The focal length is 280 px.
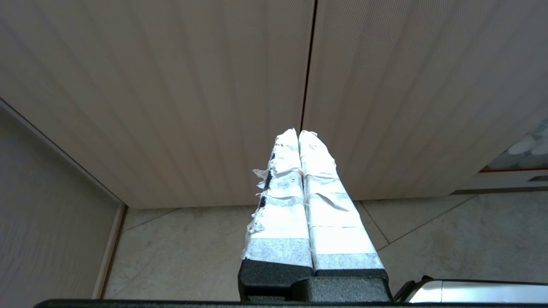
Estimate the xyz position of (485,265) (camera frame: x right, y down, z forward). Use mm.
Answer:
(520, 267, 678)

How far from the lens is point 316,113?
0.42 metres

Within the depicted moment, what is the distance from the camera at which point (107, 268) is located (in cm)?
66.3

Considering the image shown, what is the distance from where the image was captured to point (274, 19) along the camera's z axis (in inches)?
11.28

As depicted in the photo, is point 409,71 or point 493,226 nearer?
point 409,71

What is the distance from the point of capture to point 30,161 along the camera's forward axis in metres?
0.47

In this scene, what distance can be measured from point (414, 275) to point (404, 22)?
23.96 inches

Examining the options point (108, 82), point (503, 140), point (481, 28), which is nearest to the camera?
point (481, 28)

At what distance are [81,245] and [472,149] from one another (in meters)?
0.82

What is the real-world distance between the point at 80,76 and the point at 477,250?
900 mm

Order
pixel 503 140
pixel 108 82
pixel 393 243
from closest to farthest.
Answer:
pixel 108 82 → pixel 503 140 → pixel 393 243

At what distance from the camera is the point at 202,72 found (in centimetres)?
34.2

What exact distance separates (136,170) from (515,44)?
61.8 centimetres

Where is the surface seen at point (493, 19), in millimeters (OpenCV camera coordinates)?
(238, -150, 298)

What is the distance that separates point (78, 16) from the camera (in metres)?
0.28

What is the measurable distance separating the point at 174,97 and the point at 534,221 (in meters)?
0.94

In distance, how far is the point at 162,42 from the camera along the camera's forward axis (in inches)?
11.97

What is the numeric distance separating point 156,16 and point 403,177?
567 mm

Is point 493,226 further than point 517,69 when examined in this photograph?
Yes

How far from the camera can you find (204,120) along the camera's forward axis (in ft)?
1.38

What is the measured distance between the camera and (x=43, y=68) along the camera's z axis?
1.076ft

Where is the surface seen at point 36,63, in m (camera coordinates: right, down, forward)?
(-0.277, -0.110, 0.322)

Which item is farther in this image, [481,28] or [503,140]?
[503,140]
